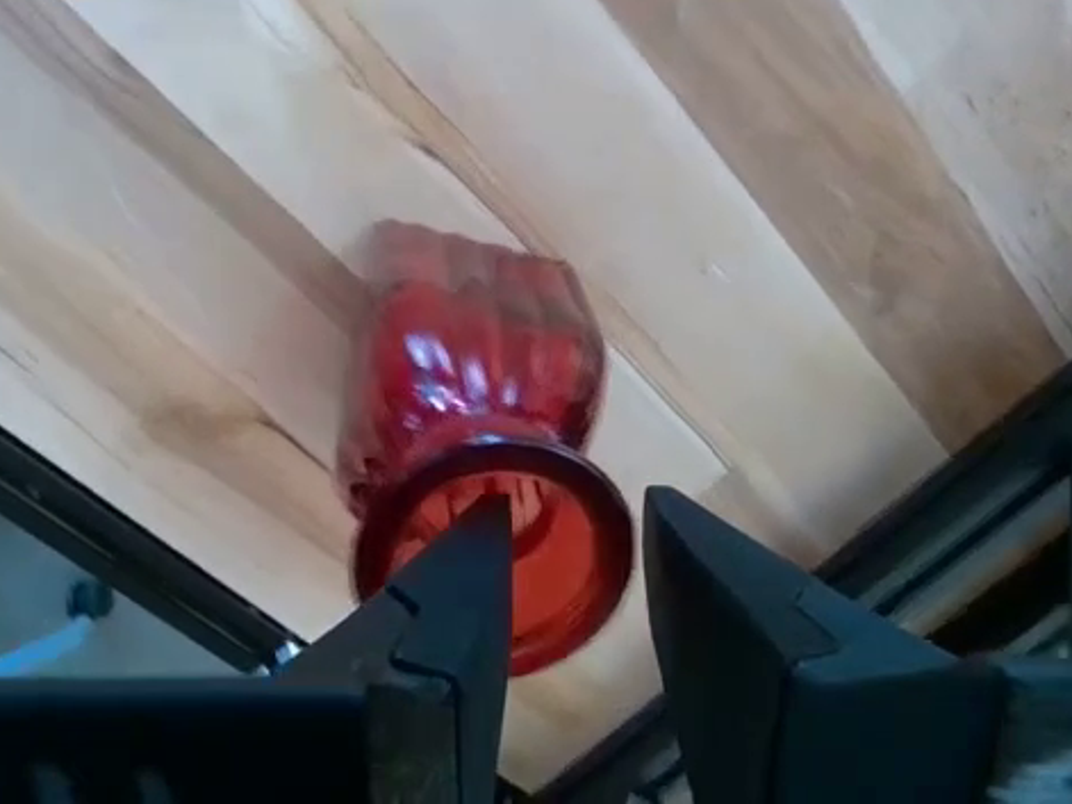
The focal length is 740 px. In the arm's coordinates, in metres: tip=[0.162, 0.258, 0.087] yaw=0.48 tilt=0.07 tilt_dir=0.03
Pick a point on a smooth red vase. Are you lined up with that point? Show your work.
Smooth red vase: at (476, 381)
Where the gripper would land: (580, 519)
Offset right in the image ≈ -0.015 m
Offset up in the image ≈ 0.013 m
Image right, in the arm's axes = (cos(yaw), sin(yaw)) = (cos(0.48), sin(0.48)) = (0.887, 0.462)
Image up, in the arm's axes = (-sin(yaw), cos(yaw)) = (-0.462, 0.887)
Move = offset right × image right + offset up × image up = -0.015 × (0.887, 0.462) + 0.013 × (-0.462, 0.887) = (-0.019, 0.005) m
Goal = tip + move = (0.162, 0.258) + (-0.019, 0.005) = (0.143, 0.263) m
Distance to move = √((-0.019)² + 0.005²) = 0.01965 m
Lined up (within 0.02 m)? 0.01965 < 0.02, so yes
